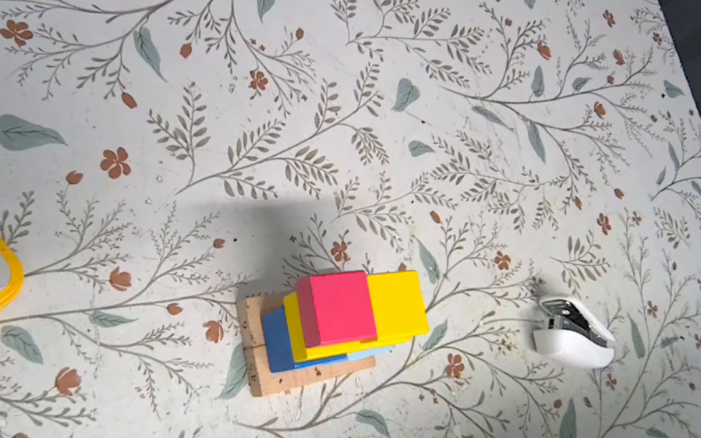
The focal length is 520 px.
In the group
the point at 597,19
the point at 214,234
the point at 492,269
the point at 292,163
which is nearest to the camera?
the point at 214,234

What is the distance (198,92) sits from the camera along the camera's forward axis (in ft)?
1.028

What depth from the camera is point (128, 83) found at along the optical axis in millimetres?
290

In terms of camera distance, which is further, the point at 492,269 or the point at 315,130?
the point at 492,269

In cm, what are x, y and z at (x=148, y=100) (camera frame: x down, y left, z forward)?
(-6.3, 11.7, 29.3)

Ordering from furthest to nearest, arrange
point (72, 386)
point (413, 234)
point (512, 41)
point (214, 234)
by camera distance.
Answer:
point (512, 41) > point (413, 234) > point (214, 234) > point (72, 386)

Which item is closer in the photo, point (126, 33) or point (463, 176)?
point (126, 33)

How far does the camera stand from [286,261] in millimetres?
312

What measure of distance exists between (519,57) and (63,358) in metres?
0.424

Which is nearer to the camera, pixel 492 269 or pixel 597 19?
pixel 492 269

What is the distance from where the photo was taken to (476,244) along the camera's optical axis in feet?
1.315

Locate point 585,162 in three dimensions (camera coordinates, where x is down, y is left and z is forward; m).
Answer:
(-0.042, -0.195, 0.497)

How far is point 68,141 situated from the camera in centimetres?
26.2

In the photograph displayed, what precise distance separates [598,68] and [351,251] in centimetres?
34.2

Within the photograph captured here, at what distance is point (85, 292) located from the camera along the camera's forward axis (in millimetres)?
244

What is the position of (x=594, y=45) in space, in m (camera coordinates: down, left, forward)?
(-0.149, -0.223, 0.558)

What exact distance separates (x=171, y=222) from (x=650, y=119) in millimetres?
489

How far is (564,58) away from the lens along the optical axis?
1.723 feet

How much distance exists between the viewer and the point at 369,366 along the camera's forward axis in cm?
32.0

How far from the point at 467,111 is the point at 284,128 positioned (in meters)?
0.164

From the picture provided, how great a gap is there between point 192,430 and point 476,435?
19.1 cm

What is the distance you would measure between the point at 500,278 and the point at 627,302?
0.140 m

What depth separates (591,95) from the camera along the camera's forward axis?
20.91 inches
